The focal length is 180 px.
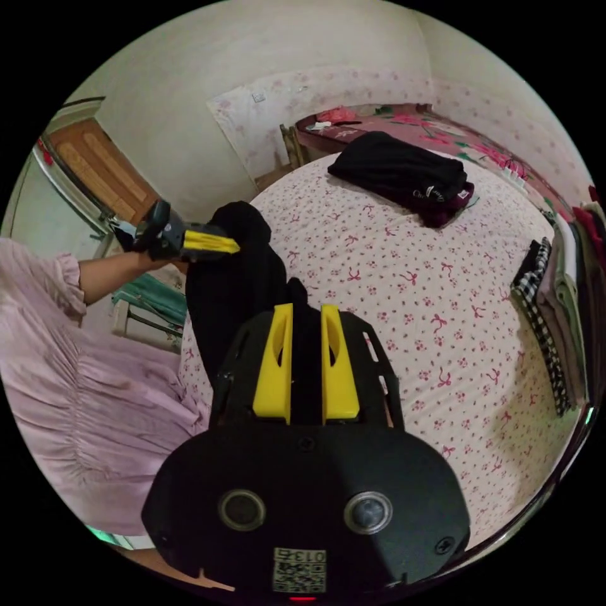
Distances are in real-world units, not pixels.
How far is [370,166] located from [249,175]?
5.255 ft

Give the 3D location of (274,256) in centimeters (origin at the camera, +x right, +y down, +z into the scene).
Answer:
(-5.9, -10.2, 34.2)

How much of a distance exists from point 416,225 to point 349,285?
0.698 ft

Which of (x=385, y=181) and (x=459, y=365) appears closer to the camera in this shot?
(x=459, y=365)

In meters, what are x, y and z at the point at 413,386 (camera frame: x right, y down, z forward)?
(0.157, 0.114, 0.213)

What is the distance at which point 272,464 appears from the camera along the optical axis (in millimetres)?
39

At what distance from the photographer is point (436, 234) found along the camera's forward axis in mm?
293

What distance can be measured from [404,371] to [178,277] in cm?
112.2

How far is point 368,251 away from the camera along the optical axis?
316 mm

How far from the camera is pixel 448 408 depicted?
182 millimetres

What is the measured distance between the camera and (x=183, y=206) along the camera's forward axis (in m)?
1.459

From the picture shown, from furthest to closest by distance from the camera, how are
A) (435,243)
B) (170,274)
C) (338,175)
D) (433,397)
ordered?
1. (170,274)
2. (338,175)
3. (435,243)
4. (433,397)

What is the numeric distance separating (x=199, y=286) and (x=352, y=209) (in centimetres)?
38.1

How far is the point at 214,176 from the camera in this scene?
4.304ft

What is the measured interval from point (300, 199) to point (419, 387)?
0.505 metres

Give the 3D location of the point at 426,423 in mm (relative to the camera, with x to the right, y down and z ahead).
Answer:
(175, 167, 185)

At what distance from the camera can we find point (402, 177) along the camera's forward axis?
30.1 cm

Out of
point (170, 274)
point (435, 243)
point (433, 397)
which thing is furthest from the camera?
point (170, 274)

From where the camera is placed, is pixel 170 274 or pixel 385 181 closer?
pixel 385 181

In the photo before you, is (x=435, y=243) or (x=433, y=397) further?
(x=435, y=243)

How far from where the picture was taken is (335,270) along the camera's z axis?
320mm

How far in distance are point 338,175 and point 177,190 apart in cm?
183.2

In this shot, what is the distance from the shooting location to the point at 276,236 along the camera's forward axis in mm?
402
